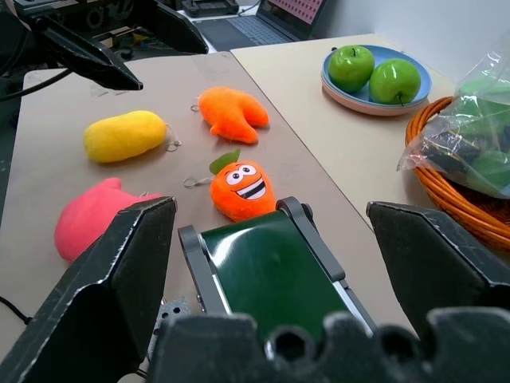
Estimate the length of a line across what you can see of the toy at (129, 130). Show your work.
Real size ≈ 6.0 cm
Opposite edges: (125, 113), (135, 157)
Apparent size = √((135 − 125)² + (157 − 113)²) = 45 px
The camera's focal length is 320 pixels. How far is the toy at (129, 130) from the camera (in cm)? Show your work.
Distance = focal length × real size / apparent size = 320 × 6.0 / 45 = 42.7 cm
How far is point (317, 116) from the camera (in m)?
0.521
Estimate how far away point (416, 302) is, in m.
0.079
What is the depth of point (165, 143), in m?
0.444
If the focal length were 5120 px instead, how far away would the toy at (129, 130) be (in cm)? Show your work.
Distance = focal length × real size / apparent size = 5120 × 6.0 / 45 = 682.7 cm
